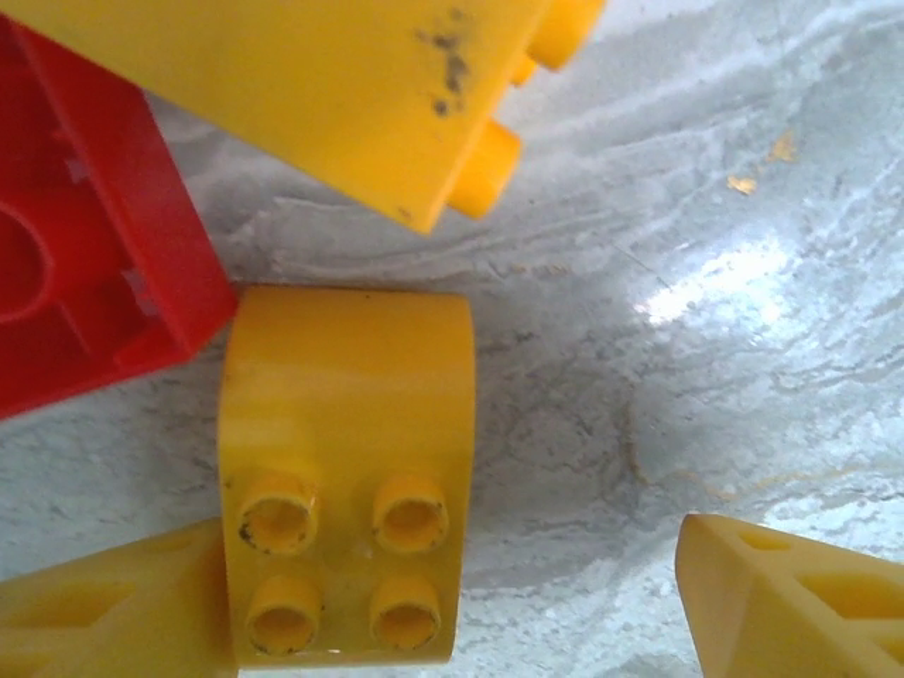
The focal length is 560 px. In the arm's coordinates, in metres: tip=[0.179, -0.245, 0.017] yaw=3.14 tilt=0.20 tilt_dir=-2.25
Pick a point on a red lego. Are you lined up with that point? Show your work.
Red lego: at (85, 267)
Where the gripper would land: (466, 548)
Gap right in the picture ≈ -0.042 m
Gap up in the picture ≈ 0.052 m
Picture right, in the arm's axes = (cos(yaw), sin(yaw)) = (cos(3.14), sin(3.14)) = (-1.000, 0.002)
Picture up, in the arm's axes = (-sin(yaw), cos(yaw)) = (-0.002, -1.000)
Move = gap right × picture right + gap up × picture up = -0.042 × (-1.000, 0.002) + 0.052 × (-0.002, -1.000) = (0.042, -0.052) m
Goal = tip + move = (0.179, -0.245) + (0.042, -0.052) = (0.221, -0.297) m
Distance to move = √(0.042² + (-0.052)²) = 0.067 m
Lined up (within 0.02 m)? 0.067 ≥ 0.02, so no
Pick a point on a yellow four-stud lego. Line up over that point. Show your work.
Yellow four-stud lego: at (346, 482)
Where the gripper would land: (466, 548)
Gap right in the picture ≈ -0.017 m
Gap up in the picture ≈ 0.023 m
Picture right, in the arm's axes = (cos(yaw), sin(yaw)) = (cos(3.14), sin(3.14)) = (-1.000, 0.002)
Picture up, in the arm's axes = (-sin(yaw), cos(yaw)) = (-0.002, -1.000)
Move = gap right × picture right + gap up × picture up = -0.017 × (-1.000, 0.002) + 0.023 × (-0.002, -1.000) = (0.017, -0.023) m
Goal = tip + move = (0.179, -0.245) + (0.017, -0.023) = (0.196, -0.268) m
Distance to move = √(0.017² + (-0.023)²) = 0.029 m
Lined up before moving (within 0.02 m)? 0.029 ≥ 0.02, so no
